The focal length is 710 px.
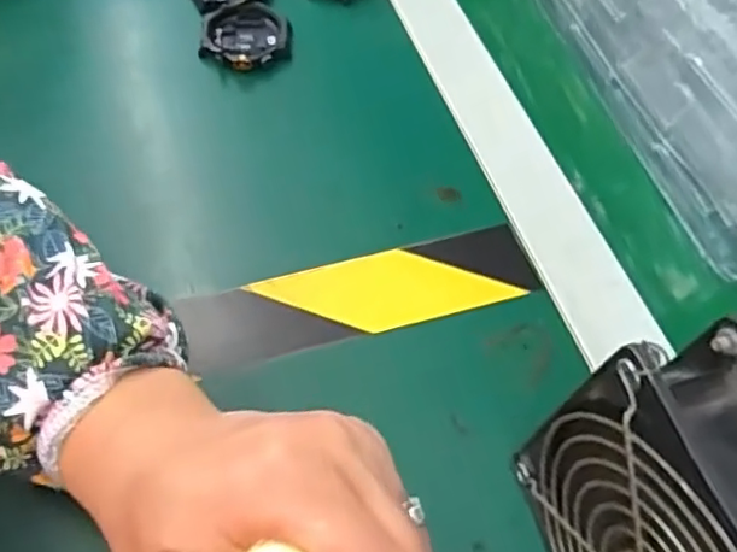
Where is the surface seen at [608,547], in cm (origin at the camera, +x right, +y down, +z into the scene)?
(7.4, 8.5, 24.9)

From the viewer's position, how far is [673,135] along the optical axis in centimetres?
38.7

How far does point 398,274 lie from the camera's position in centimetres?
35.1

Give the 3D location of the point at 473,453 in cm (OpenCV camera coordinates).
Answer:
(4.1, 7.2, 31.5)

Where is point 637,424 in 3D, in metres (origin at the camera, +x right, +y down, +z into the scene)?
(0.074, 0.040, 0.216)

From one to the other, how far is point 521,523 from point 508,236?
0.439 feet

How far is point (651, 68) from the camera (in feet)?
1.28

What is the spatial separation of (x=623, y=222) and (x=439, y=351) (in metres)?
0.17

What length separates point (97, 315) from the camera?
23.6 cm

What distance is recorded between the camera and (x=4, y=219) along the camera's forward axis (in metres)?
0.25

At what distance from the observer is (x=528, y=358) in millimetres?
337

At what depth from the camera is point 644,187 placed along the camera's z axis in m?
0.42

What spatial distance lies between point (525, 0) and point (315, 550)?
44.1 cm

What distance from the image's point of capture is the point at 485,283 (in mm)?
354

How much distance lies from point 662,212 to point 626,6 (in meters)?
0.11

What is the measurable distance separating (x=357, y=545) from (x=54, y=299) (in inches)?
5.23

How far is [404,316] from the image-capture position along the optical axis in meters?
0.34
